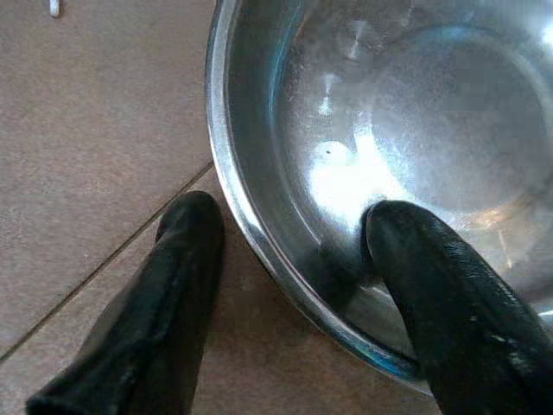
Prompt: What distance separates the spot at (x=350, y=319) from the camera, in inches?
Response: 3.4in

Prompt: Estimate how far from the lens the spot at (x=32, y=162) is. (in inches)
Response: 4.4in

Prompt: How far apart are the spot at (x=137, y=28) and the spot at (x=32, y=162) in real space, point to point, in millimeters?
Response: 66mm

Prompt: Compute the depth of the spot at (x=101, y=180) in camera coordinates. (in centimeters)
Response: 11.3cm

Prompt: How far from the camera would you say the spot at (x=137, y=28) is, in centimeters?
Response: 13.7cm

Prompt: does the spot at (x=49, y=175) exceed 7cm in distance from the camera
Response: Yes

